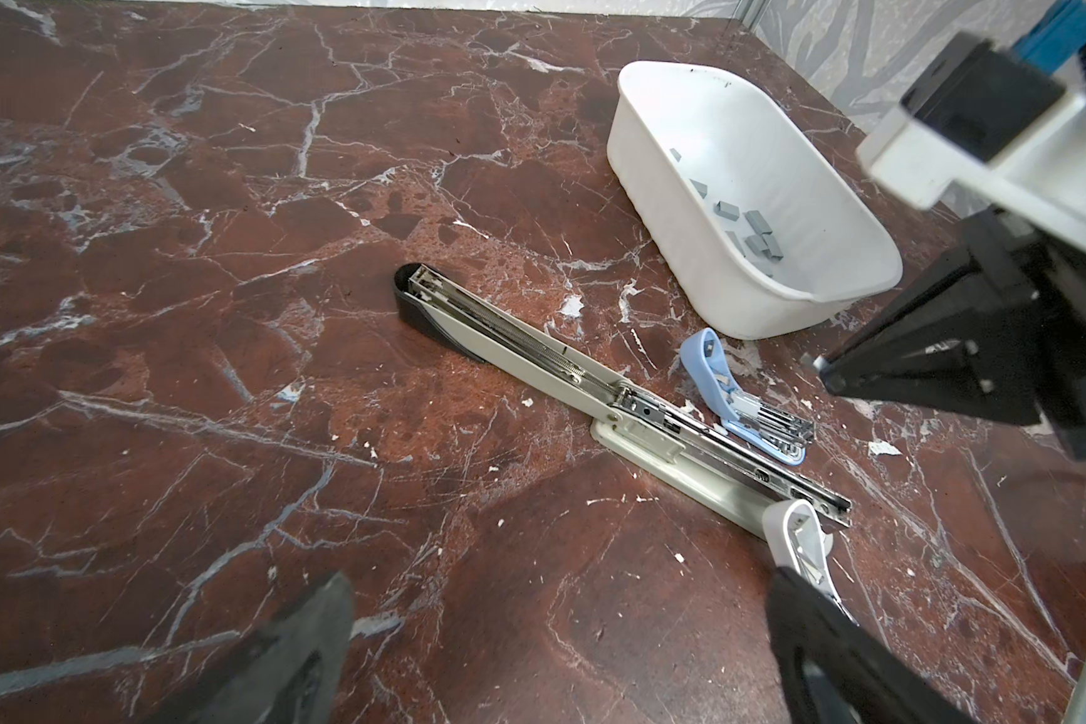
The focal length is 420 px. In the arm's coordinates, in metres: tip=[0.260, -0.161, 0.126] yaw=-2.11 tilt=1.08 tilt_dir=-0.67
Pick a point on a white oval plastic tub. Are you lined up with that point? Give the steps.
White oval plastic tub: pixel (740, 304)
Going straight down, the gripper lands at: (489, 630)
Offset right in the image ≈ 0.148 m
Offset up in the image ≈ 0.170 m
Image right, in the arm's axes = (cos(yaw), sin(yaw)) = (cos(-2.11), sin(-2.11)) = (-0.513, -0.858)
Image up, in the arm's axes = (-sin(yaw), cos(yaw)) = (0.858, -0.513)
Move = offset right × image right + offset up × image up = 0.148 × (-0.513, -0.858) + 0.170 × (0.858, -0.513) = (0.070, -0.214) m
New position = tip + move = (0.260, -0.161) + (0.070, -0.214) = (0.330, -0.375) m
Distance to move = √(0.070² + (-0.214)²) = 0.225 m
Lined up (within 0.02 m)? 0.225 ≥ 0.02, so no
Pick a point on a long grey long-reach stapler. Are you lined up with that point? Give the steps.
Long grey long-reach stapler: pixel (546, 361)
Going straight down, the gripper lands at: (489, 630)
Offset right in the image ≈ 0.019 m
Offset up in the image ≈ 0.120 m
Image right, in the arm's axes = (cos(yaw), sin(yaw)) = (cos(-2.11), sin(-2.11)) = (-0.513, -0.858)
Image up, in the arm's axes = (-sin(yaw), cos(yaw)) = (0.858, -0.513)
Move = offset right × image right + offset up × image up = 0.019 × (-0.513, -0.858) + 0.120 × (0.858, -0.513) = (0.093, -0.078) m
New position = tip + move = (0.260, -0.161) + (0.093, -0.078) = (0.353, -0.239) m
Distance to move = √(0.093² + (-0.078)²) = 0.121 m
Lined up (within 0.02 m)? 0.121 ≥ 0.02, so no
